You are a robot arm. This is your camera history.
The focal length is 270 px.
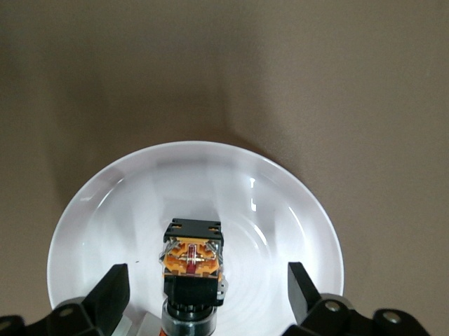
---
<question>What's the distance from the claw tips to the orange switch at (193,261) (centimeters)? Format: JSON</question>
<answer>{"estimate_cm": 1.3}</answer>
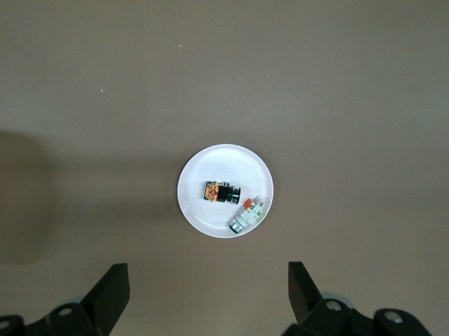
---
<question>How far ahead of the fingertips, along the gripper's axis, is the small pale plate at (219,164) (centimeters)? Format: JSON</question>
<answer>{"estimate_cm": 36.8}</answer>
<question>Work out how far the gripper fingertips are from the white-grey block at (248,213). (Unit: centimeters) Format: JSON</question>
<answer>{"estimate_cm": 35.1}</answer>
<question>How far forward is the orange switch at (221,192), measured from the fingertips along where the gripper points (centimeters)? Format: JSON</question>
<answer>{"estimate_cm": 34.2}</answer>
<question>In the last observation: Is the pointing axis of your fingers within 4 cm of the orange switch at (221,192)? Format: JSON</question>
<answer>{"estimate": true}</answer>
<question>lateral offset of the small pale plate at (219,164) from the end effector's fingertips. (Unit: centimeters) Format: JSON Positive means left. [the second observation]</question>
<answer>{"left_cm": -0.1}</answer>
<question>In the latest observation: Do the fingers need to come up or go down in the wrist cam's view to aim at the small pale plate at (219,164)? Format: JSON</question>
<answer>{"estimate": "up"}</answer>
